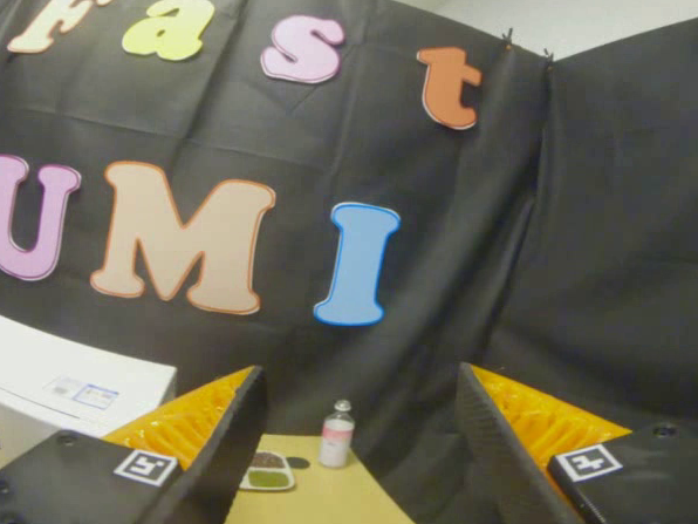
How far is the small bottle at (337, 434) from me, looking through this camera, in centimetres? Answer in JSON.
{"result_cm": 71.4}
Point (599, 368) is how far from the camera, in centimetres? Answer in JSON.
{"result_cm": 66.1}
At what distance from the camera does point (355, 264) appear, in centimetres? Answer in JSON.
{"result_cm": 86.5}
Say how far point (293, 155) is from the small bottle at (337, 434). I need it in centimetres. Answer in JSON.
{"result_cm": 69.5}
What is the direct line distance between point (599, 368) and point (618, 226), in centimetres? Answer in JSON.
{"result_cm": 36.8}
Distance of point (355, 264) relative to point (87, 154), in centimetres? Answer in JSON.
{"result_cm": 69.7}
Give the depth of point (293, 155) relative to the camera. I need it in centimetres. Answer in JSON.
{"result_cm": 80.7}
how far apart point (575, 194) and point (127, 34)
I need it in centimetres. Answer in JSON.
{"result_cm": 126.4}
